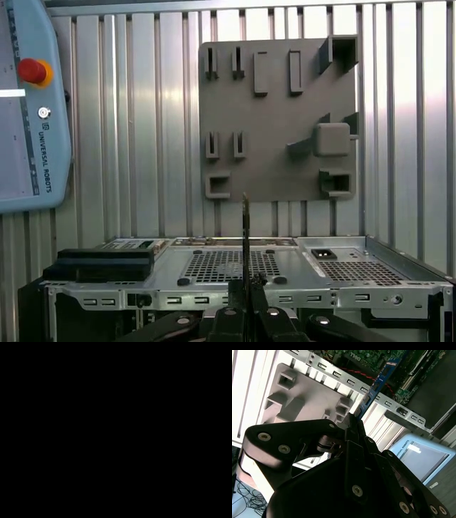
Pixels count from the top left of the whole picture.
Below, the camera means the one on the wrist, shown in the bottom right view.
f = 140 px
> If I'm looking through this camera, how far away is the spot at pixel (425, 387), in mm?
333 mm
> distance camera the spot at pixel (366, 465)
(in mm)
106 mm
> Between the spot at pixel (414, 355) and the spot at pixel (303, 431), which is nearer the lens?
The spot at pixel (303, 431)
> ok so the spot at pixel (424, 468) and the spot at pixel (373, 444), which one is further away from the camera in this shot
The spot at pixel (424, 468)
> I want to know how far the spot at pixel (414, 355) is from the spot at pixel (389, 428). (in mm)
208 mm
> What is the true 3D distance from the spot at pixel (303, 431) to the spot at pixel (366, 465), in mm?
53 mm
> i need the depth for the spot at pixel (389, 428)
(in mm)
429 mm
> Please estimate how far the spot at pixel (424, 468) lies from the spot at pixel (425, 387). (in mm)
299 mm
